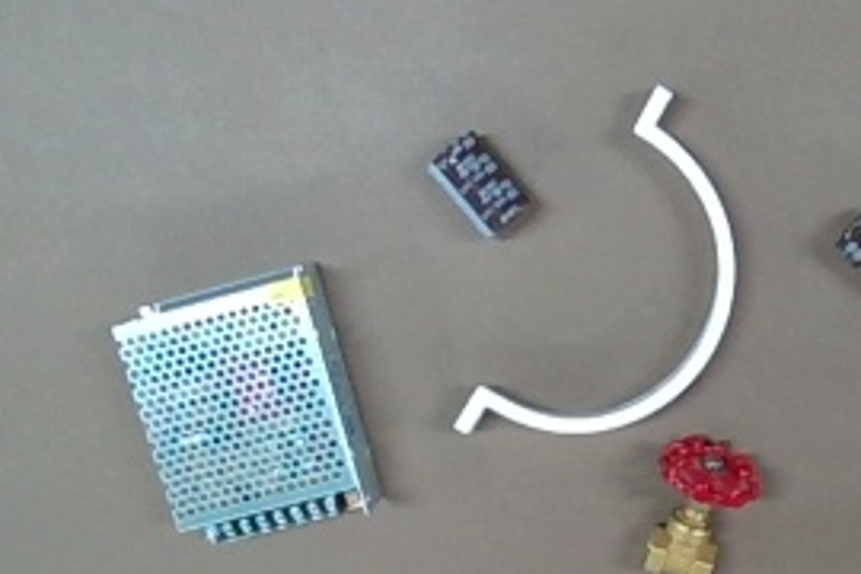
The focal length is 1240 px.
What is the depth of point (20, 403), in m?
0.66
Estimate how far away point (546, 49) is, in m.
0.61
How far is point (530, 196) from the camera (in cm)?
62.7
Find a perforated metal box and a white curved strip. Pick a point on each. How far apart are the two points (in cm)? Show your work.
Perforated metal box: pixel (240, 381), depth ≈ 61.5 cm
White curved strip: pixel (486, 400), depth ≈ 62.4 cm
Difference in the image plane ≈ 12.2 cm
Depth difference = 62.4 − 61.5 = 0.9 cm
Straight-line distance = √(difference in the image plane² + depth difference²) = √(12.2² + 0.9²) = 12.2 cm
